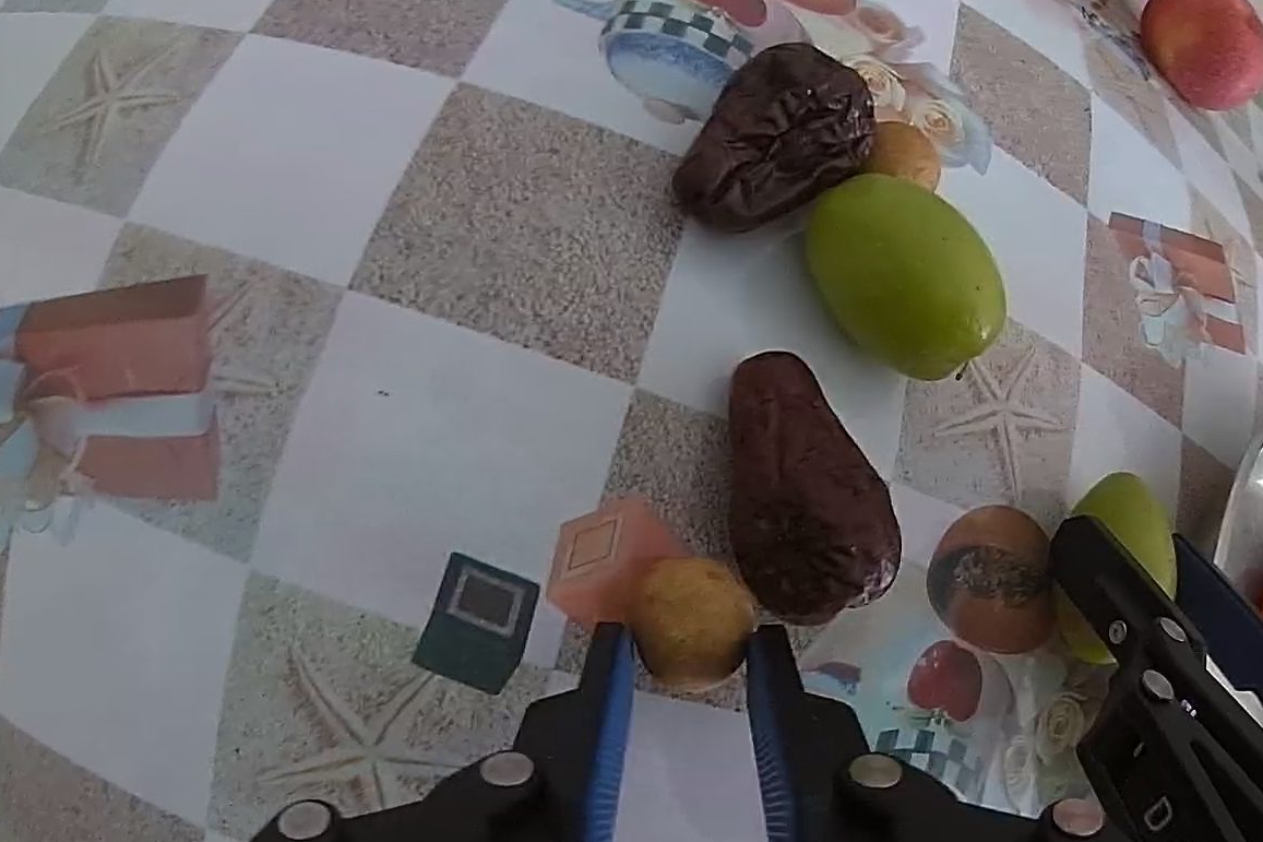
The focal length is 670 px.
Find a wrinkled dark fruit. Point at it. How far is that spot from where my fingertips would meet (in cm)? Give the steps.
Where the fingertips would meet: pixel (680, 639), depth ≈ 13.1 cm
Wrinkled dark fruit: pixel (812, 517), depth ≈ 12.1 cm
Forward = object depth - fingertip depth = 12.1 - 13.1 = -1.0 cm
Right of the fingertips ≈ 2.4 cm
Down from the fingertips ≈ -2.5 cm
Distance = sqrt(forward^2 + right^2 + down^2) = sqrt((-1.0)^2 + 2.4^2 + (-2.5)^2) = 3.6 cm
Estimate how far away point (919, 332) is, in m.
0.14
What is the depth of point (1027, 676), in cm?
16.7
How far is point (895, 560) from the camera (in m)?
0.12
